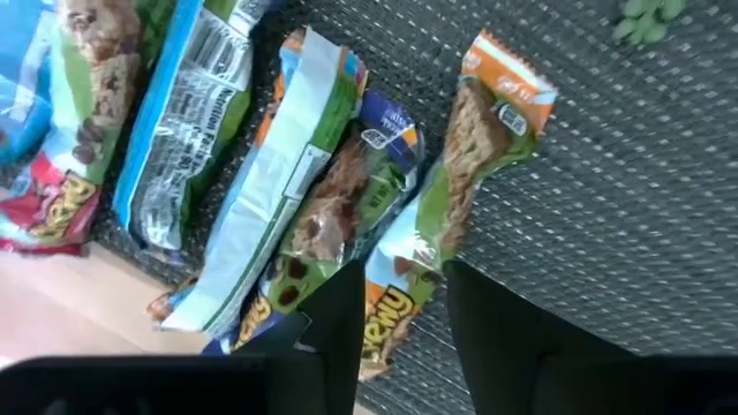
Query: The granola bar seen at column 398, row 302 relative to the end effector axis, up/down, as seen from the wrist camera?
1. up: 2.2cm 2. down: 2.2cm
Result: 2. down: 2.2cm
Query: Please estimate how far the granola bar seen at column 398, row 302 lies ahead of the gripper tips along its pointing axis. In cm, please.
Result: 2.0cm
